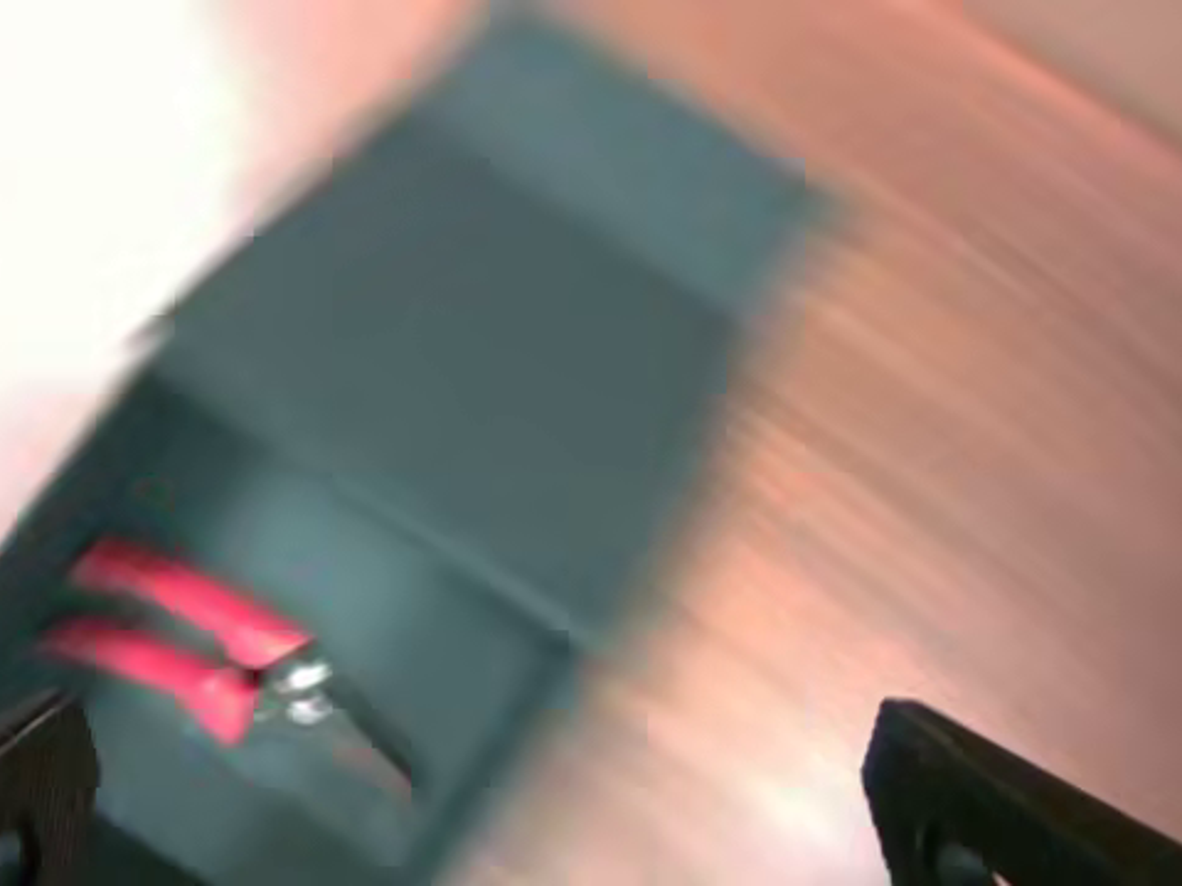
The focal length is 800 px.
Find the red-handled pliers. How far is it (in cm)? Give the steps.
Location: (284, 685)
Opposite edges: (212, 735), (277, 613)
Apparent size = √((277 - 212)² + (735 - 613)²) = 138 px
True size ≈ 5.7 cm
Depth = focal length · true size / apparent size = 800 · 5.7 / 138 = 33.0 cm
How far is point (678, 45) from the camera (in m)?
0.36
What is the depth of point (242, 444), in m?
0.34
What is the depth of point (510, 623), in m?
0.34
